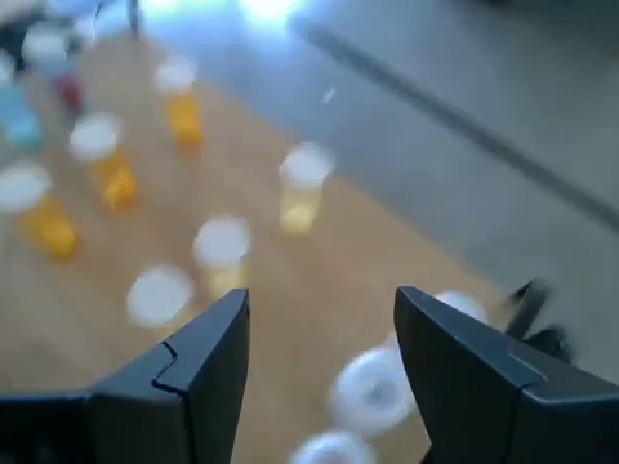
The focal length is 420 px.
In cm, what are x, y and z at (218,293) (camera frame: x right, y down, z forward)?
(-5.6, 3.8, 25.5)

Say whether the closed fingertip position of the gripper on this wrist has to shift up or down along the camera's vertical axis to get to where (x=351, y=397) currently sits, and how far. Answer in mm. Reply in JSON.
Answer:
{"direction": "down", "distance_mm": 62}

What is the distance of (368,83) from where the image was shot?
1850 mm

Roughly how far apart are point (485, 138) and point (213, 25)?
133.4 cm

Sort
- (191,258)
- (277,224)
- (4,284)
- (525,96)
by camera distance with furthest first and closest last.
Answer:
(525,96), (4,284), (277,224), (191,258)

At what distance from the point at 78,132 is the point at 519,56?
2322mm

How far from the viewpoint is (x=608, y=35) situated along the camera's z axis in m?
2.27

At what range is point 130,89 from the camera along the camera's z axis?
0.33 meters

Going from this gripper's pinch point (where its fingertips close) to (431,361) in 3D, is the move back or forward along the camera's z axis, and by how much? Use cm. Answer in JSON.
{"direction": "back", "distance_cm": 2.4}

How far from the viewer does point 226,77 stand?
5.802 ft

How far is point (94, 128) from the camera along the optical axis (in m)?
0.24

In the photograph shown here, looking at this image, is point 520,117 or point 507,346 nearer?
point 507,346

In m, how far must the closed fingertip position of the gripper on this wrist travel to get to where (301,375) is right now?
0.14

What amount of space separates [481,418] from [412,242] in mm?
226

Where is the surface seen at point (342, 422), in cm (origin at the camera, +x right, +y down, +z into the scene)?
(1.8, 10.3, 22.7)

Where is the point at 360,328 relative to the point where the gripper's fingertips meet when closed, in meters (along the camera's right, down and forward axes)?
(0.025, 0.040, 0.145)

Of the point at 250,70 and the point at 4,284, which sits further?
the point at 250,70

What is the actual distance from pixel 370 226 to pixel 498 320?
10.1 cm

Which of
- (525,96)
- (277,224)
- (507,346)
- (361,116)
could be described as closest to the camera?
(507,346)

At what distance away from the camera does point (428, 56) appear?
2.00 m

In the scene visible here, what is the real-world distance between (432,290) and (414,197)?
132.0 cm

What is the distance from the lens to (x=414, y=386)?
0.10m

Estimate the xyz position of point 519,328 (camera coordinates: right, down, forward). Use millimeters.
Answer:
(122, 56, 248)

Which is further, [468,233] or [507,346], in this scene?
[468,233]

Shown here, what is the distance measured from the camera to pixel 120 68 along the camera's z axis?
0.34 m

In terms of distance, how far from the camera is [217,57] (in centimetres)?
183.0

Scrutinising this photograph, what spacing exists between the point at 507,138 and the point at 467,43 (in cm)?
63.8
